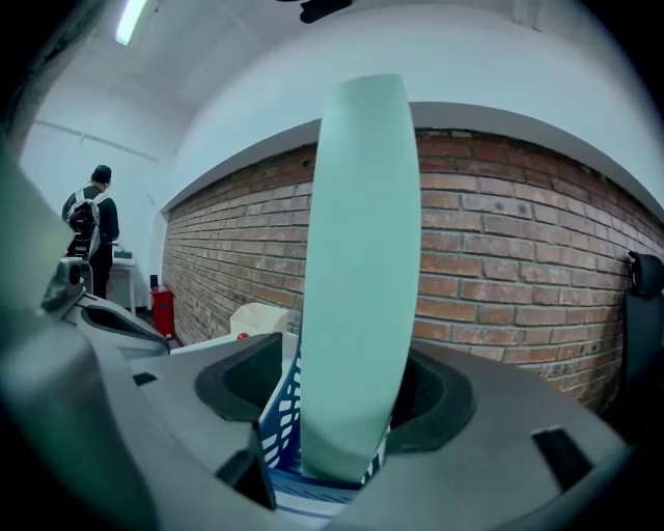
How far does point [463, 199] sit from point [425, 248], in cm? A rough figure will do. 18
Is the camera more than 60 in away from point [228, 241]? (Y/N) N
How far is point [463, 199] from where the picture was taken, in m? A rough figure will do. 0.34
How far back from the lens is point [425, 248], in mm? 376
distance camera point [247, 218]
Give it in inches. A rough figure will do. 26
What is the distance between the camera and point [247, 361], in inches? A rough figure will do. 2
